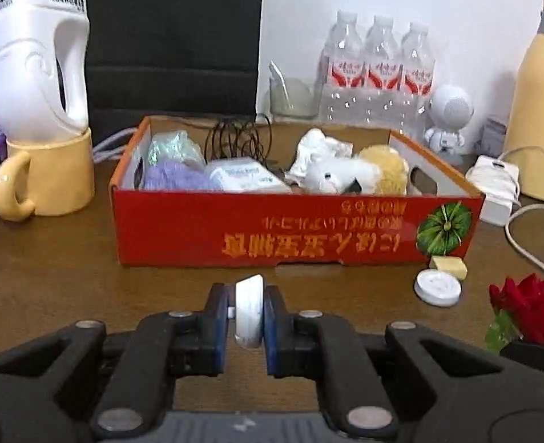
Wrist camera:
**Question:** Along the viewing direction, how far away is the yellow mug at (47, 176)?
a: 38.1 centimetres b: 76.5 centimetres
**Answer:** a

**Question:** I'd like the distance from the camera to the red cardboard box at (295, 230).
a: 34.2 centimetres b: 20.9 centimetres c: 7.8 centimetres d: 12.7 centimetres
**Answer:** a

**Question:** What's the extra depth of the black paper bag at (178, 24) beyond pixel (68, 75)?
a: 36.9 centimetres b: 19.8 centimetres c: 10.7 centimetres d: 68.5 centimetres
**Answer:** c

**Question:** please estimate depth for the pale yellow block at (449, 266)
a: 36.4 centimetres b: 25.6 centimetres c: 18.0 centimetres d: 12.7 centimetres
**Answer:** a

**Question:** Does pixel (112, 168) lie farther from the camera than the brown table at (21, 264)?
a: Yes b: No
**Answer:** a

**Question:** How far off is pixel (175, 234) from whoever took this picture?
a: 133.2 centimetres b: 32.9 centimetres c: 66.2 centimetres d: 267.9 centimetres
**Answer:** b

